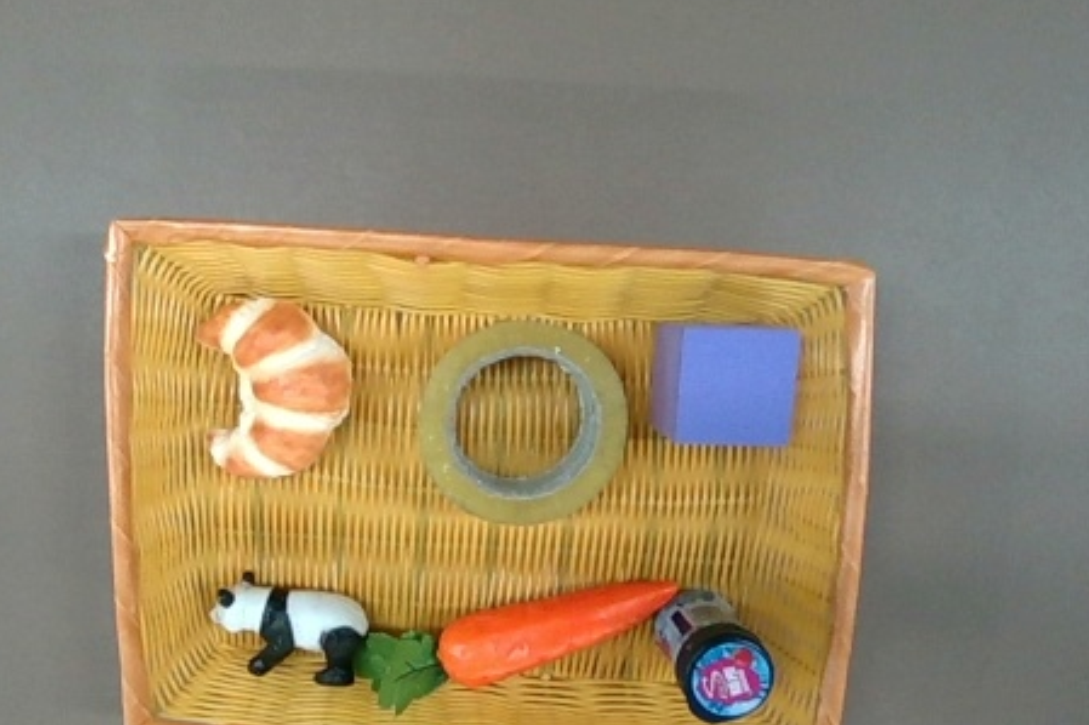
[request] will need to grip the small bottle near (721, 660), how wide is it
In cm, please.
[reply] 4.4
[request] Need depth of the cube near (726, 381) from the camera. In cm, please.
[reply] 48.2
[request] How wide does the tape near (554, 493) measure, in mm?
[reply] 109
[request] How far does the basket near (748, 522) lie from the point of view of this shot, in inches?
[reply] 21.9
